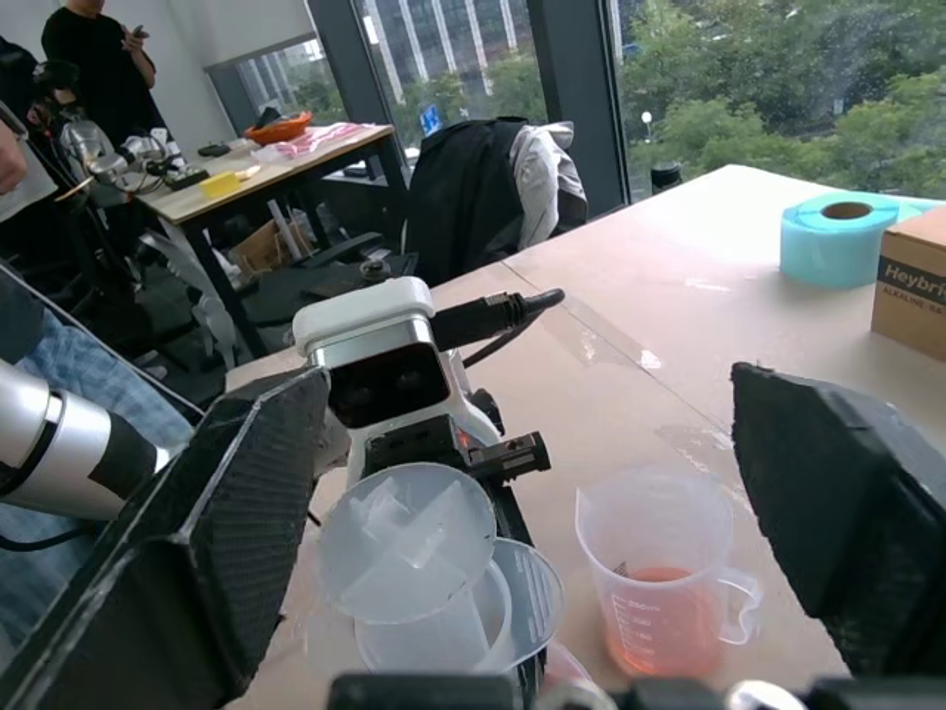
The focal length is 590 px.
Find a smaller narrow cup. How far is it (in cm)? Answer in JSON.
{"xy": [662, 589], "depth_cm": 25.3}
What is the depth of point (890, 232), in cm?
42.2
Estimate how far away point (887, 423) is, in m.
0.070
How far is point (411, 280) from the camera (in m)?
0.193
